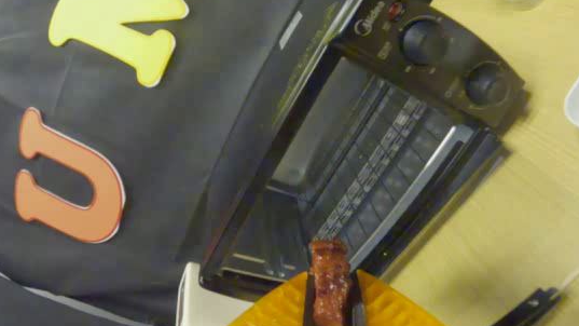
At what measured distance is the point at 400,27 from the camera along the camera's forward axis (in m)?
0.212

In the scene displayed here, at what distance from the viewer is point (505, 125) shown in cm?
29.4

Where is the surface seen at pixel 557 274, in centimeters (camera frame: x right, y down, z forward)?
(19.6, 10.1, 18.8)

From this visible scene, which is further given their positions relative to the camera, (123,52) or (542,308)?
(123,52)

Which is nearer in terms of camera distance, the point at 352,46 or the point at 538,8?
the point at 352,46

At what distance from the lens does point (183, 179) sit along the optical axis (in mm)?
695

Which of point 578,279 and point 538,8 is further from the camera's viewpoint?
point 538,8

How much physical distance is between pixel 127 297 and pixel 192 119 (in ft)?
2.133

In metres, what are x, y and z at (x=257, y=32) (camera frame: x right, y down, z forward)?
(-0.062, -0.261, 0.576)

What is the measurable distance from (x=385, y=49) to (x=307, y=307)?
7.55 inches

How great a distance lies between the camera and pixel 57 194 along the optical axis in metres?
0.687

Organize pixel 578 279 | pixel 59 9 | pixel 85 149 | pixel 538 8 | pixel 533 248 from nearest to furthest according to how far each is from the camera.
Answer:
pixel 578 279, pixel 533 248, pixel 538 8, pixel 59 9, pixel 85 149

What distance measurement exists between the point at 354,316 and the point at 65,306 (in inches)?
41.82

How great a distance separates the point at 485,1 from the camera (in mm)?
379

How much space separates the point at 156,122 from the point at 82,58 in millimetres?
217

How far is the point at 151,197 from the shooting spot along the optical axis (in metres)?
0.709

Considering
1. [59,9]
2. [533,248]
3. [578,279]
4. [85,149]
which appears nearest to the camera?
[578,279]

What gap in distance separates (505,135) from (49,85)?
783 millimetres

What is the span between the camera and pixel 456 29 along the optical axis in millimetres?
216

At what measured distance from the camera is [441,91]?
242 millimetres

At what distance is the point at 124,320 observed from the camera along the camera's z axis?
854 mm

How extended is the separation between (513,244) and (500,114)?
13.0cm

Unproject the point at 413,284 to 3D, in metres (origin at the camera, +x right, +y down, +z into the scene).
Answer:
(0.129, 0.150, 0.332)
